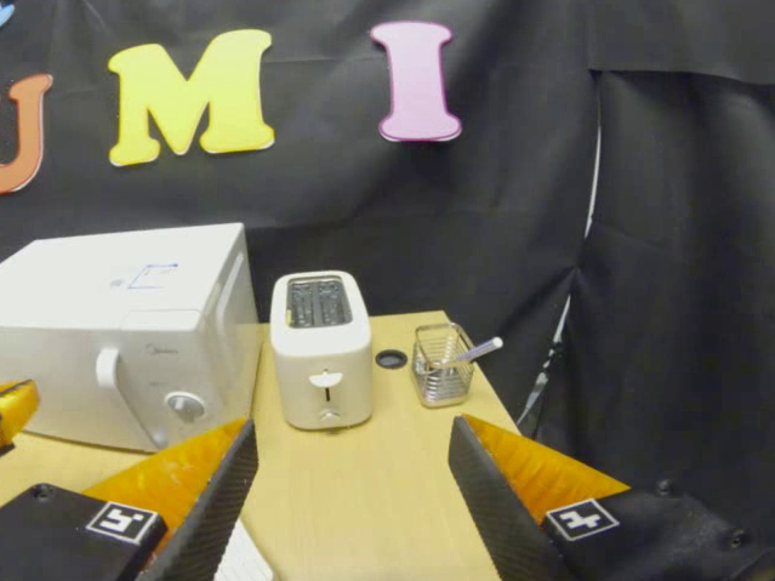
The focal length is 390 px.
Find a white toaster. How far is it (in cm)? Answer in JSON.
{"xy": [319, 324], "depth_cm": 49.3}
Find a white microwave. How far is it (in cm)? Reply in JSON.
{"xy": [109, 315], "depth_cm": 34.2}
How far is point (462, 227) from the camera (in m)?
0.852
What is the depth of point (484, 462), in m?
0.099
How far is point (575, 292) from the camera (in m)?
0.921
